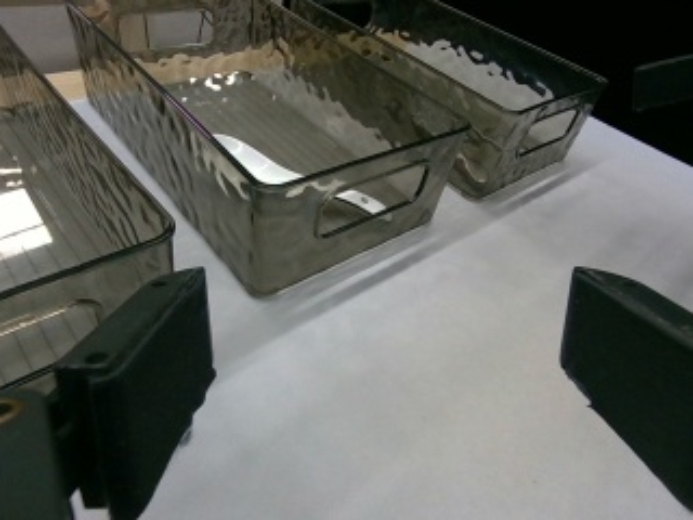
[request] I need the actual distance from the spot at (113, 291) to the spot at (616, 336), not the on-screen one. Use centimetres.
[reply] 16.1
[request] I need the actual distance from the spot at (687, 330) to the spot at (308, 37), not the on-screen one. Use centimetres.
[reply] 36.4
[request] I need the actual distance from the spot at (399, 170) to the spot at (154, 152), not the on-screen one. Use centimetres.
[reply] 15.4
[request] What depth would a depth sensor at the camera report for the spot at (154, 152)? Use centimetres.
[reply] 29.6
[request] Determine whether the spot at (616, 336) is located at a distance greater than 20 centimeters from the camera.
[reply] Nope.
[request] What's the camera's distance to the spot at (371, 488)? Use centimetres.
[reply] 19.6
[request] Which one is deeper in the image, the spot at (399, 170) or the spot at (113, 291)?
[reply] spot at (399, 170)
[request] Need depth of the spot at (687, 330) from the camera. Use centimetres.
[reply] 7.0
